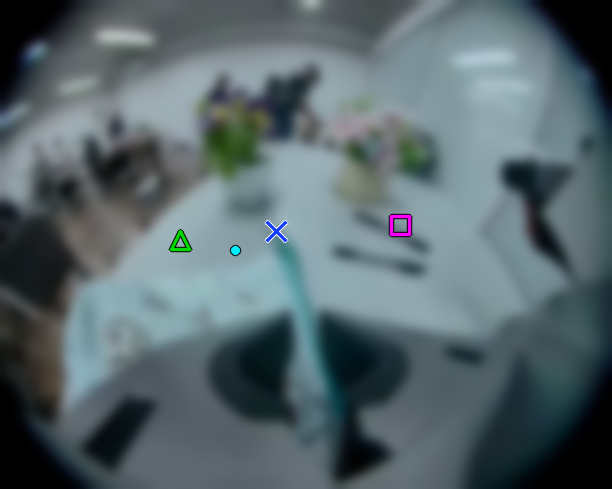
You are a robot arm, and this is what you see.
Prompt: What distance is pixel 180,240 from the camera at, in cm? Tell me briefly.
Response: Estimated at 15.0 cm.

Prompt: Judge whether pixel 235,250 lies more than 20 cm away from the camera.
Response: No.

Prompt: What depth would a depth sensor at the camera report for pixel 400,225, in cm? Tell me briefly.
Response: The camera is 25.5 cm from pixel 400,225.

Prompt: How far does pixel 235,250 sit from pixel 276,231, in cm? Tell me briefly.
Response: 5.4 cm or so.

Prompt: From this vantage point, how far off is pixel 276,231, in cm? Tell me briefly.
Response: Estimated at 18.0 cm.

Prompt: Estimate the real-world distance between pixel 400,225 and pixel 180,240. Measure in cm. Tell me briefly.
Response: Estimated: 36.3 cm.

